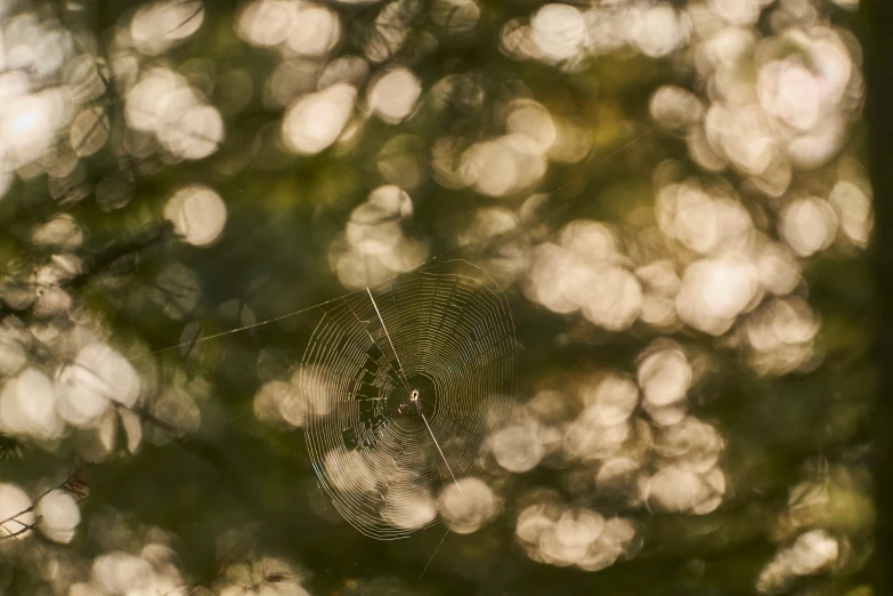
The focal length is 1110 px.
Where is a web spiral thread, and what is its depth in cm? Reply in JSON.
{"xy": [406, 392], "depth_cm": 77.7}
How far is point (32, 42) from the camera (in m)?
0.708
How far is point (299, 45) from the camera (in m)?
0.743
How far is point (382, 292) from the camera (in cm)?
76.5
